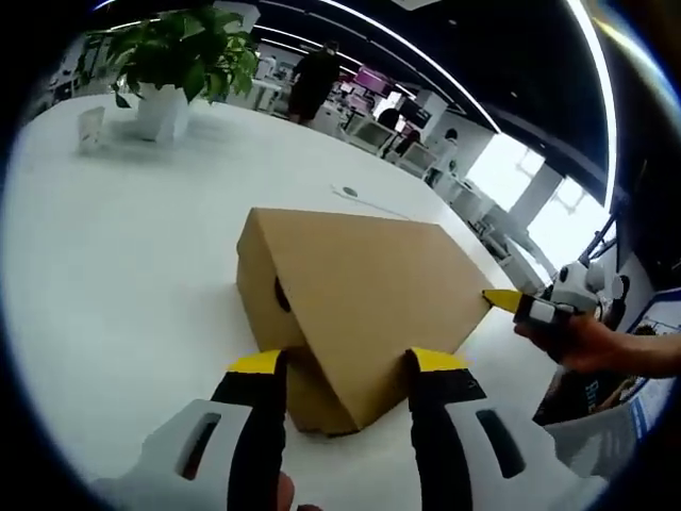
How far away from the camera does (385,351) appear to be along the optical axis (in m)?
0.11

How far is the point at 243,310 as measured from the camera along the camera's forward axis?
18.7 centimetres

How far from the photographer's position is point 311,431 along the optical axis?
0.13 meters

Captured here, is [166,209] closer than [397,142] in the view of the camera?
Yes

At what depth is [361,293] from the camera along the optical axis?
138 millimetres

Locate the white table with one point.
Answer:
(128, 266)

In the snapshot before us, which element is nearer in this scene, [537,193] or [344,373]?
[344,373]

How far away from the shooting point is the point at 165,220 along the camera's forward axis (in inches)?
7.92

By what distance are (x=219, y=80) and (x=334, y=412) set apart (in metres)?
0.50

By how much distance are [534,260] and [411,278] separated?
3294 mm

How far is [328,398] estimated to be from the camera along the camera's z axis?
0.09 m

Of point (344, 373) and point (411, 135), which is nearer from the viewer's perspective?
point (344, 373)

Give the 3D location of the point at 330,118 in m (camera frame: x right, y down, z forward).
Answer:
(-0.250, -1.812, 2.630)

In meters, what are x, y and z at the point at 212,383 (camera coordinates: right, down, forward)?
(-0.103, 0.098, 0.126)

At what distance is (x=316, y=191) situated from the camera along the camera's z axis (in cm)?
43.5

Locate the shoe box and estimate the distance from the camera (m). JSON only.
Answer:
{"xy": [362, 289], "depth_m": 0.141}

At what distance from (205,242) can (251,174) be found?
20.2 cm

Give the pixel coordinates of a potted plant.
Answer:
(170, 64)

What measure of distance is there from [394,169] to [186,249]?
99.6 centimetres

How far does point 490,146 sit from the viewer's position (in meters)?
4.72
